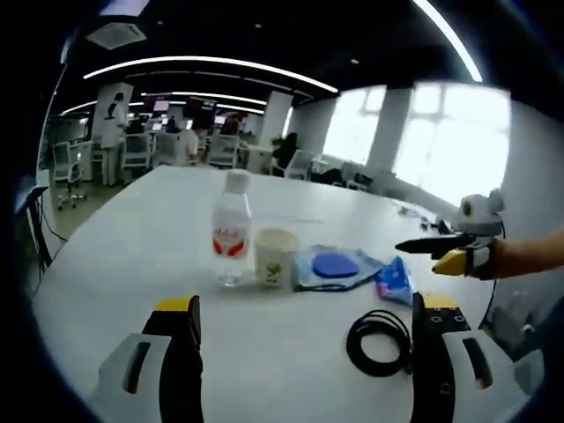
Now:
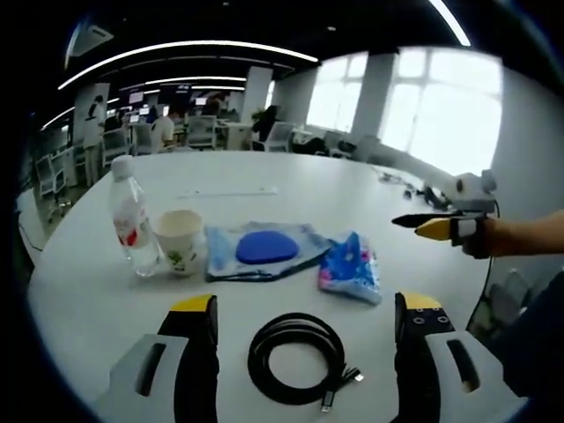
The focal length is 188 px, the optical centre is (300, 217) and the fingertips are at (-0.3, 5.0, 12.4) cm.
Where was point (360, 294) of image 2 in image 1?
[409, 299]
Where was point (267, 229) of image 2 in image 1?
[332, 251]
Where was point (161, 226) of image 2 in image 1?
[261, 241]
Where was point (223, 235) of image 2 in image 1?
[299, 254]
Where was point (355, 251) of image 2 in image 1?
[400, 270]
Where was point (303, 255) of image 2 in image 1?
[364, 272]
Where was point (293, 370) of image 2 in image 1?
[377, 351]
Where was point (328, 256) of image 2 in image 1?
[381, 274]
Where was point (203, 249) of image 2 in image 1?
[287, 264]
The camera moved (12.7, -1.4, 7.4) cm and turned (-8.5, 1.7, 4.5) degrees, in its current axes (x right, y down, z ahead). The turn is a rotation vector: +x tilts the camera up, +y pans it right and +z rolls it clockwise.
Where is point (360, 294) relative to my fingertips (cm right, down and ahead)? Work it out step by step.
Match in image 1: (409, 299)
Lens distortion: too large to triangulate
Depth by eye ≈ 25.0 cm
Right of the camera ≈ 8.9 cm
Down from the camera ≈ 11.3 cm
Offset = (right, down, depth) - fingertips = (8.9, 11.3, 25.0) - (-0.3, 5.0, 12.4) = (9.2, 6.3, 12.6) cm
Between the fingers? no
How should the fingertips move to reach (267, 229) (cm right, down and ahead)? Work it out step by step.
Match in image 1: (332, 251)
Lens distortion: small
With the camera's turn undone = (332, 251) rotated by (8.5, -1.7, -4.5) degrees = (327, 220)
Shift in x = 327 - 267 = 60 px
Pixels from centre = 327 - 300 = 27 px
Depth = (focal length × move right - pixels from centre × move ahead) / shift = (188 × 12.7 - 27 × 7.4) / 60 = (2387.6 - 199.8) / 60 = 2187.8 / 60 = 36.5 cm
Right of the camera = (x - centre x) × depth / focal length = (267 - 300) × 36.5 / 188 = -6.4 cm
Down from the camera = (y - centre y) × depth / focal length = (229 - 217) × 36.5 / 188 = 2.3 cm
Offset = (right, down, depth) - fingertips = (-6.4, 2.3, 36.5) - (-0.3, 5.0, 12.4) = (-6.1, -2.7, 24.1) cm
Between the fingers? no
